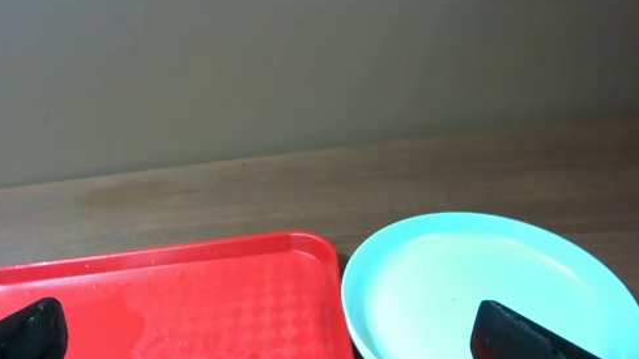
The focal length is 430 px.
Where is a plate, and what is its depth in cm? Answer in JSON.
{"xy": [443, 261], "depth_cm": 35.3}
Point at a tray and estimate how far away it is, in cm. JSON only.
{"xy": [204, 320], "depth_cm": 35.4}
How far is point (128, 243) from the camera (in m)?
0.492
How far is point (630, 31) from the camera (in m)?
0.522
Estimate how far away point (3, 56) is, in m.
0.624
